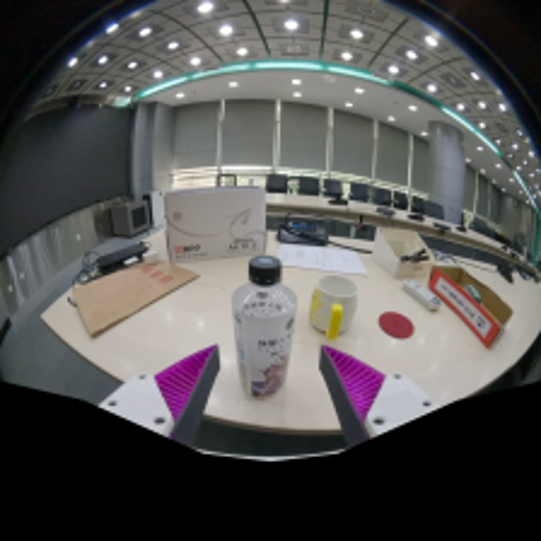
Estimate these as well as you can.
**Does the small bottle at (264, 310) come in wider than 0.027 metres?
1. No
2. Yes**
2

**Which horizontal direction does the small bottle at (264, 310) take toward the red round disc at (392, 324) in this image, right or left?
1. left
2. right**
2

**With the red round disc at (392, 324) as the destination, does the small bottle at (264, 310) travel closer to the camera or farther from the camera?
1. farther
2. closer**
1

